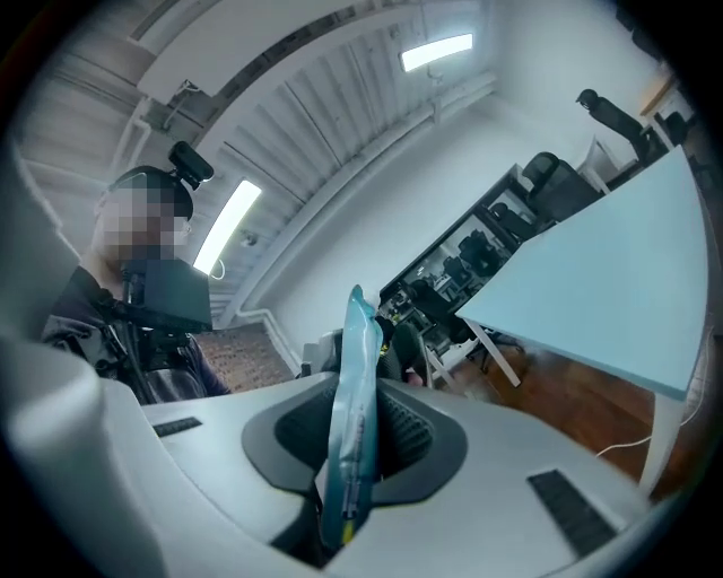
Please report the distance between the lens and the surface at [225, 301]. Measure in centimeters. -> 196.5 centimeters
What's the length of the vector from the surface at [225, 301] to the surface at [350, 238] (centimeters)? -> 197.0 centimeters
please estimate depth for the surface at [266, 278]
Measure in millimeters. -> 2123 millimeters
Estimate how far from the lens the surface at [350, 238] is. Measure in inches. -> 92.9 inches
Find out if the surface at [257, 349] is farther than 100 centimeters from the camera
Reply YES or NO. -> YES
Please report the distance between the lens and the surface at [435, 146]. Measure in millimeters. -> 2053 millimeters
